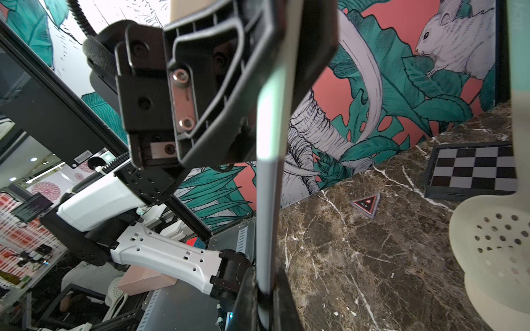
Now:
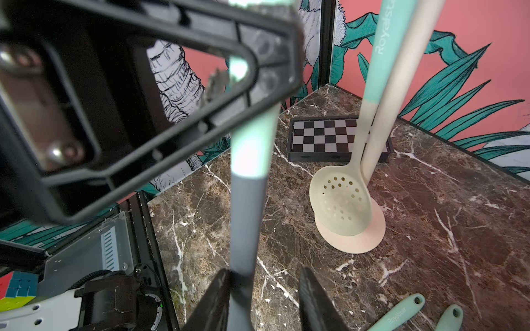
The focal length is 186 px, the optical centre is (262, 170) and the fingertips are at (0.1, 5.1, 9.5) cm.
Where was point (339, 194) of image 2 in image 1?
[508, 242]
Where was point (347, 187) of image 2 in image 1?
[518, 232]
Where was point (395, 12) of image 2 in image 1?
out of view
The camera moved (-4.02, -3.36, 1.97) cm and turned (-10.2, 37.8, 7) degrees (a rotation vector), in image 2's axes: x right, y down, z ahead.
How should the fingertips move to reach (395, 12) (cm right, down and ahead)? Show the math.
Same point in image 1: out of view, so can't triangulate
Estimated depth ~ 11.0 cm
Right of the camera ~ 7.9 cm
Down from the camera ~ -8.7 cm
From the fingertips = (right, down, depth) - fingertips = (7.9, -8.7, 11.0) - (0.1, 5.1, 9.5) = (7.8, -13.8, 1.5) cm
Between the fingers? no
